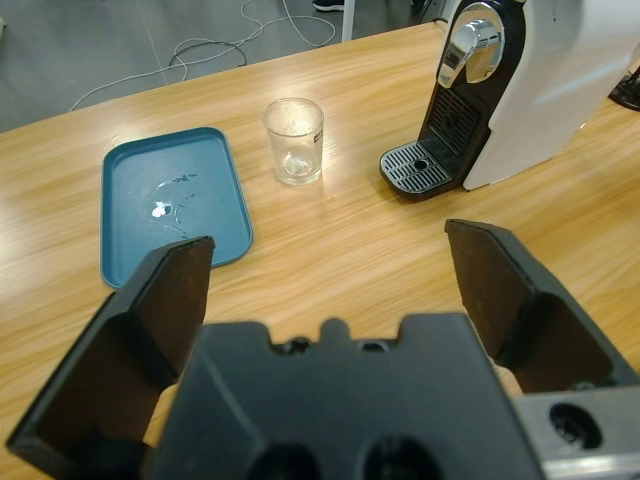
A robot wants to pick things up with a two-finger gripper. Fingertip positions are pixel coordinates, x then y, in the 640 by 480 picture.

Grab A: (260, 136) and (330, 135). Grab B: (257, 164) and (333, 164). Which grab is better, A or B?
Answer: A

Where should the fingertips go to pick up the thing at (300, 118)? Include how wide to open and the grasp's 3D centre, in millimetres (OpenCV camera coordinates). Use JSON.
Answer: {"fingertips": [[260, 144], [330, 140]], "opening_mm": 90, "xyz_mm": [-40, -152, 385]}

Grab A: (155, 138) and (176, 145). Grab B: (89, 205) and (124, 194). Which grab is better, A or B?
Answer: B

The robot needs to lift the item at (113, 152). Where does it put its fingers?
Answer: [[227, 186], [248, 181]]

